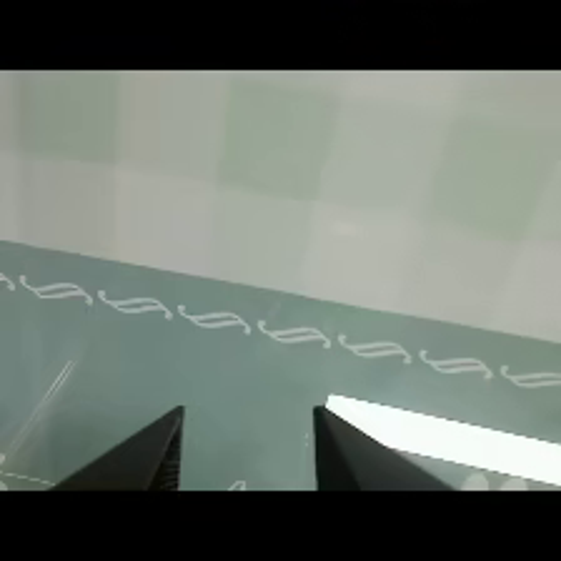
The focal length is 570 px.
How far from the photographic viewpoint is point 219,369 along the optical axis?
0.273 m

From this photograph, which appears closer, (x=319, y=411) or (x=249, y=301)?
(x=319, y=411)

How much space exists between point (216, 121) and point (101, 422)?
16.3cm

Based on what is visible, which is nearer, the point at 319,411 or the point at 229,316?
the point at 319,411

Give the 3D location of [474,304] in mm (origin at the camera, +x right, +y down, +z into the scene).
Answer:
(97, -4, 242)

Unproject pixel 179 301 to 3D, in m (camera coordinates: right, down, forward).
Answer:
(-0.029, -0.005, 0.259)

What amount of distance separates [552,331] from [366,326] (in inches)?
3.03

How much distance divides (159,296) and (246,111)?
90 millimetres

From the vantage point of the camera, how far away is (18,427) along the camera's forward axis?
11.84 inches

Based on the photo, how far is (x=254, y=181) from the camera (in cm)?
22.8

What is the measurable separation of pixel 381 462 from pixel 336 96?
0.133 m

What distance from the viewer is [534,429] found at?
0.269 metres

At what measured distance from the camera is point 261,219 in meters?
0.235

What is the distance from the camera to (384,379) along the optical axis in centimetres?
26.5

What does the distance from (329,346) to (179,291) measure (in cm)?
7.2

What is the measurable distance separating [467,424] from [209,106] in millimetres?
185

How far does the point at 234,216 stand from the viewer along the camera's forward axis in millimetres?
236

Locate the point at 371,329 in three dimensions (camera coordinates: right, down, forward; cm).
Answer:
(5.7, 0.7, 25.3)

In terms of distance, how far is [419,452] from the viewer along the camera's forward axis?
0.927 feet

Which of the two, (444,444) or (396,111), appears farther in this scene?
(444,444)

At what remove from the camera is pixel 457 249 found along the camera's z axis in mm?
232
